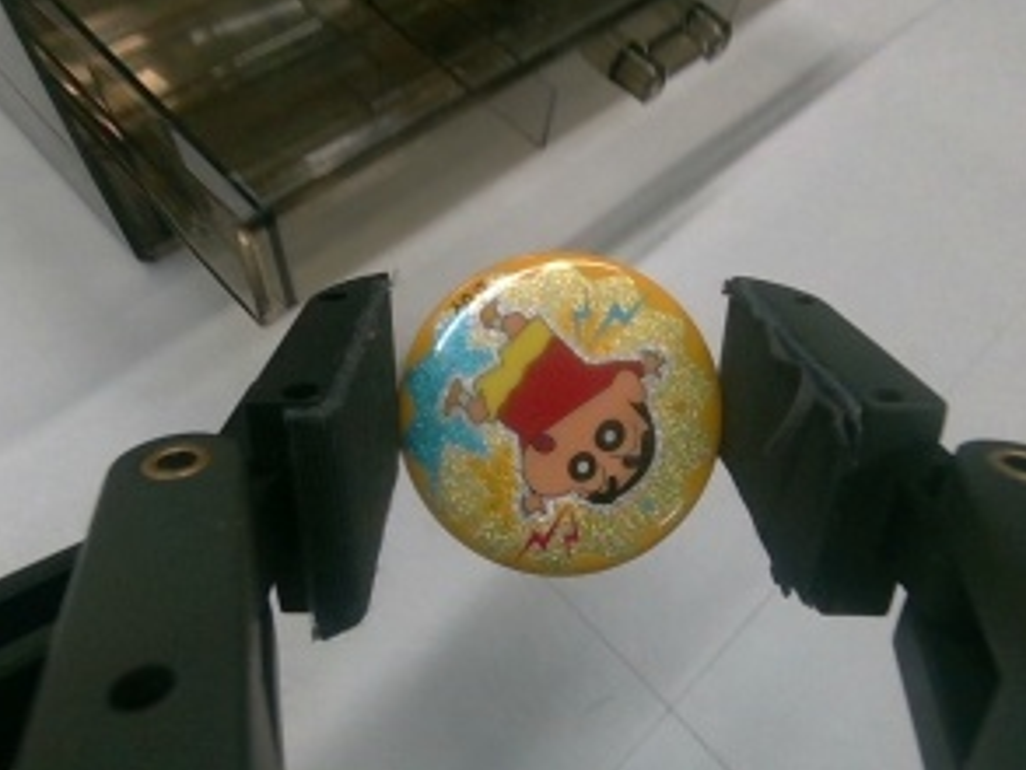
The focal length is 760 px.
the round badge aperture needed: 4.4 centimetres
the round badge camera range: 10.2 centimetres
